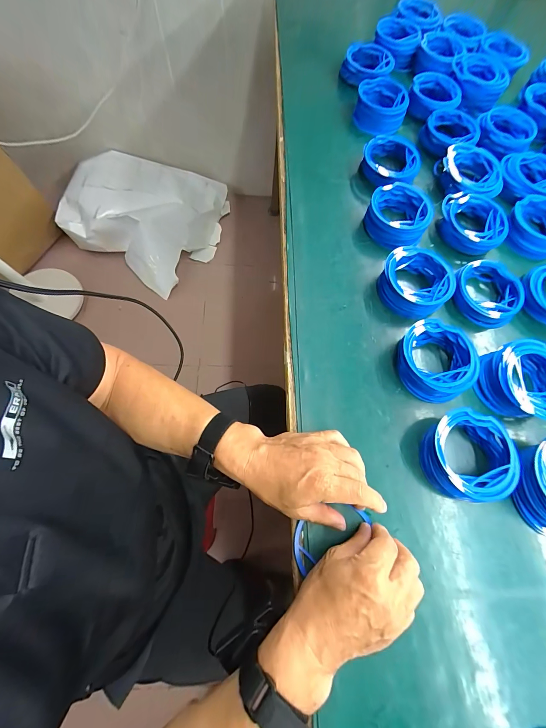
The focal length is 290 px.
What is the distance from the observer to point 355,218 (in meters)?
0.500

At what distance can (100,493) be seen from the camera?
0.865ft

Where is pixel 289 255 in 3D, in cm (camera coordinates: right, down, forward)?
(2.6, -17.0, 45.8)

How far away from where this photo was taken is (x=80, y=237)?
121.7 cm

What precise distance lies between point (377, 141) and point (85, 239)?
3.903 feet

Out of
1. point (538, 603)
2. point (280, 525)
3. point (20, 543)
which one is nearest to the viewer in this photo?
point (20, 543)

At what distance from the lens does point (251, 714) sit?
0.224 m

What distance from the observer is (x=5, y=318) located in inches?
8.53

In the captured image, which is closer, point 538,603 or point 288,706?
point 288,706

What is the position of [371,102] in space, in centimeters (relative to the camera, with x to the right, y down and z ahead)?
(19.3, -51.4, 57.8)

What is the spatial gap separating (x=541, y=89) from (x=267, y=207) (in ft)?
3.357

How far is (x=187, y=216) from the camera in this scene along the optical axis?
1.248 m

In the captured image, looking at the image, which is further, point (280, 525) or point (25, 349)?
point (280, 525)

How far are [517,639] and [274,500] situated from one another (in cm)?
29.9

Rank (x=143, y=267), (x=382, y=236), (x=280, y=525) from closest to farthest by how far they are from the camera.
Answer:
(x=382, y=236) → (x=280, y=525) → (x=143, y=267)

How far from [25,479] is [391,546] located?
1.014ft

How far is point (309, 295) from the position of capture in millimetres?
446

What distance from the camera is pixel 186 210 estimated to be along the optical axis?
1.278 metres

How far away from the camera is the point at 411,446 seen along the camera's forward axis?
373 mm

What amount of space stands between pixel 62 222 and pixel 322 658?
151.9cm

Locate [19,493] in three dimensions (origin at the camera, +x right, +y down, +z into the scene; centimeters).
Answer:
(-16.1, 8.2, 18.7)

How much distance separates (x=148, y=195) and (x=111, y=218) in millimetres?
270

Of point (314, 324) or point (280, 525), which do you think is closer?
point (314, 324)
